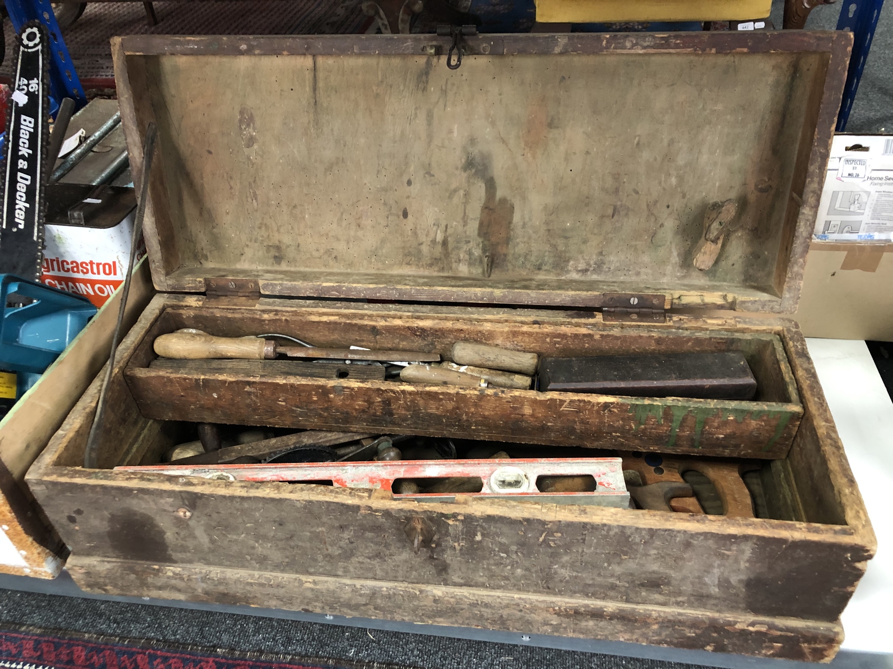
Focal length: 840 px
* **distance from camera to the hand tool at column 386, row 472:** 955 mm
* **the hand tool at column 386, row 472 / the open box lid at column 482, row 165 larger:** The open box lid
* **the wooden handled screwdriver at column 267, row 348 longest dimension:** 365 mm
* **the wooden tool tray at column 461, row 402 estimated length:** 823 mm
